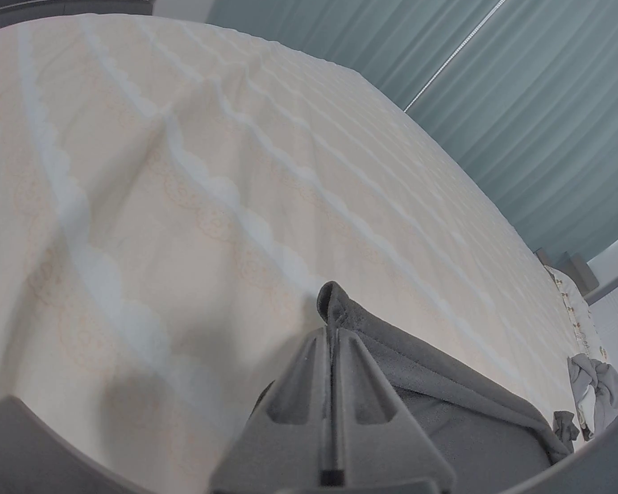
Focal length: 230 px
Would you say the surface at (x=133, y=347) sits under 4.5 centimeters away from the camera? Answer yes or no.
no
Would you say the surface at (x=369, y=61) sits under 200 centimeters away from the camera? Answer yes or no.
yes
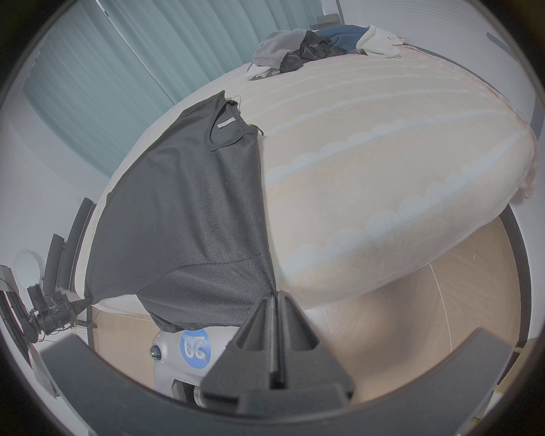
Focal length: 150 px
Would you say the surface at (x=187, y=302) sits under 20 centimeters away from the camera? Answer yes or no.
yes
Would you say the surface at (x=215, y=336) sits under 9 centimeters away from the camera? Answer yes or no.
no
